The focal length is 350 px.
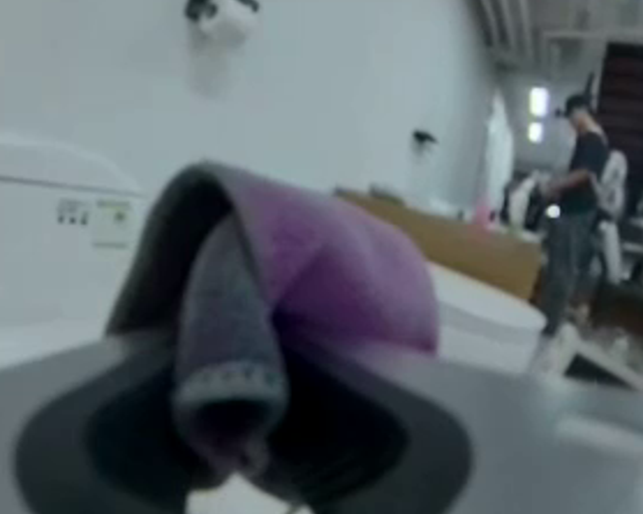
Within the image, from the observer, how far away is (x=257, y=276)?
0.088 meters

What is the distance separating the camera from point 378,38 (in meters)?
1.422

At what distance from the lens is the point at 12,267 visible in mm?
329

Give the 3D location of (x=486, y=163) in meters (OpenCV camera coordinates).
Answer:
(2.162, -1.090, 4.374)

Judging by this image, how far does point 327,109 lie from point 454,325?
87.1cm

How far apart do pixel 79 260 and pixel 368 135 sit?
4.740 ft

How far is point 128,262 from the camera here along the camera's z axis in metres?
0.462

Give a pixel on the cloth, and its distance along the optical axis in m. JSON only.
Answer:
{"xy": [283, 276], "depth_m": 0.097}

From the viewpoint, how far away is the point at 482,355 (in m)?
0.845

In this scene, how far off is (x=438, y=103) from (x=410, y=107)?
0.572m

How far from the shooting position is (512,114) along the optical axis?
447.7 centimetres

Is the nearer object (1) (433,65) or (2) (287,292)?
(2) (287,292)

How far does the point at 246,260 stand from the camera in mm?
89

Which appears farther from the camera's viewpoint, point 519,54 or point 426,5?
point 519,54

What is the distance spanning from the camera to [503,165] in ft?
15.603

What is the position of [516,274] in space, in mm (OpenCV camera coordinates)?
(639, 80, 1159)

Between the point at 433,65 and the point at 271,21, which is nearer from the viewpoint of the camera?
the point at 271,21

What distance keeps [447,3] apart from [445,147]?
1.110 meters
